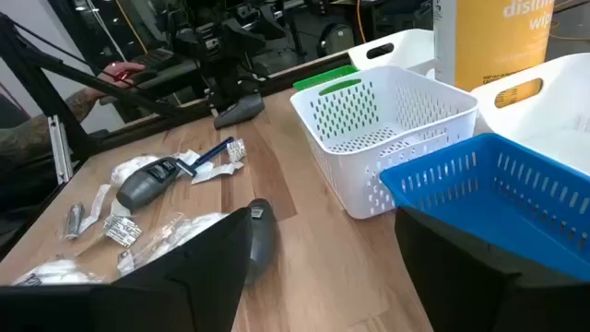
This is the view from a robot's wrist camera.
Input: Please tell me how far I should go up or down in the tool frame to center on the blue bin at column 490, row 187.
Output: down by 0.059 metres
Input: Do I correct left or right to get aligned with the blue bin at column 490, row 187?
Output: right
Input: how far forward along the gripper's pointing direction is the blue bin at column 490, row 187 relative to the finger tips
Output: 0.154 metres
